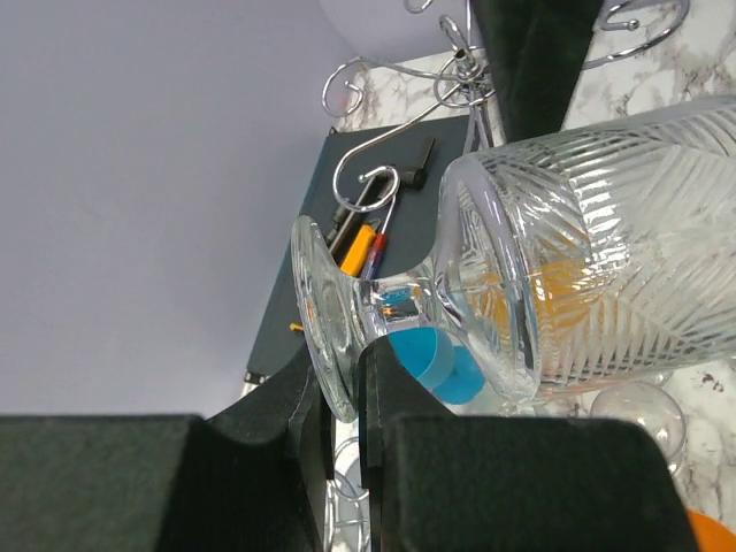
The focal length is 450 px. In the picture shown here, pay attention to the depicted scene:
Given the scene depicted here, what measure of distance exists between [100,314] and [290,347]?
25.7 centimetres

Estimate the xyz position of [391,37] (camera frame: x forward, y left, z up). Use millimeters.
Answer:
(867, -38, 473)

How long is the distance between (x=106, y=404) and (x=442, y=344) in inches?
17.89

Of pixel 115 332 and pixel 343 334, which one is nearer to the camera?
pixel 343 334

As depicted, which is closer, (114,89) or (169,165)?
(114,89)

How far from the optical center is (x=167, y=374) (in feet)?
2.14

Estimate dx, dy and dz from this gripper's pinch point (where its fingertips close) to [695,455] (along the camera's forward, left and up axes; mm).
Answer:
(278, -317, -148)

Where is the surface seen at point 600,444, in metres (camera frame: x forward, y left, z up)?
(0.033, -0.017, -0.012)

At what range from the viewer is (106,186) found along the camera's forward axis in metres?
0.57

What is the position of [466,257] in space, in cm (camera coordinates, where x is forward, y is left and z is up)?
(10.2, -2.1, 0.6)

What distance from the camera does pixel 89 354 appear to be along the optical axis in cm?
56.6

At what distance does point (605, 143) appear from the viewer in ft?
0.31

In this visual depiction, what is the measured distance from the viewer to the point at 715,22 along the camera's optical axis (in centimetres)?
57.5

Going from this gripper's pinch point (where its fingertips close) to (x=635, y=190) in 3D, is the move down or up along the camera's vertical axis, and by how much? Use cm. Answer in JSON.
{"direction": "up", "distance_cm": 3.7}

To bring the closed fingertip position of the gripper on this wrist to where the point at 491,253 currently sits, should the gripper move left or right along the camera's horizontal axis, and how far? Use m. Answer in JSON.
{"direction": "right", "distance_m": 0.032}

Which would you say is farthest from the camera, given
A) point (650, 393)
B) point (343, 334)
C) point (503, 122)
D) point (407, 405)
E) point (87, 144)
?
point (87, 144)

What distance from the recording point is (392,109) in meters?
0.83

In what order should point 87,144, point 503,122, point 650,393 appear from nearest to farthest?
point 503,122
point 650,393
point 87,144

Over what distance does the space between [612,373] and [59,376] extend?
625 millimetres

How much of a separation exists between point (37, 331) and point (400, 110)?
25.57 inches

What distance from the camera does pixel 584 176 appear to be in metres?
0.09

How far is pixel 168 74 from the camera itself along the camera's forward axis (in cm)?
61.8

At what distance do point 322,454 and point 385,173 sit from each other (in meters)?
0.62

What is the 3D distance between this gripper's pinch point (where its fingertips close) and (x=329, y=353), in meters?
0.05

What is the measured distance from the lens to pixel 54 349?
53.5cm

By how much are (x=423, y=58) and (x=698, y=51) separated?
0.44m

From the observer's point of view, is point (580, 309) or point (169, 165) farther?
point (169, 165)
